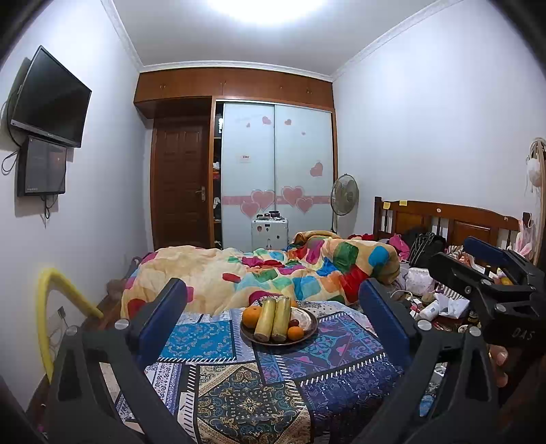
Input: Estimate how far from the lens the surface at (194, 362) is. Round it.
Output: 35 cm
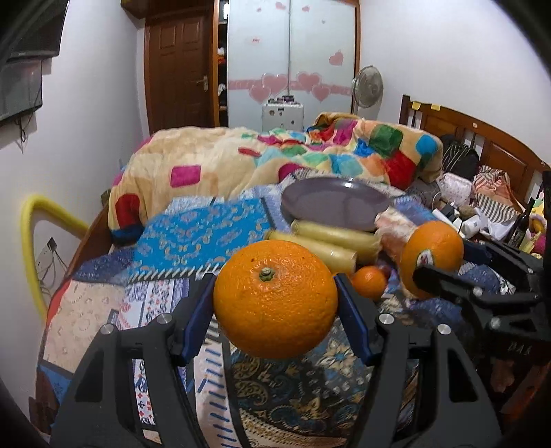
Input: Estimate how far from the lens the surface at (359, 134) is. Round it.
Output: 84 cm
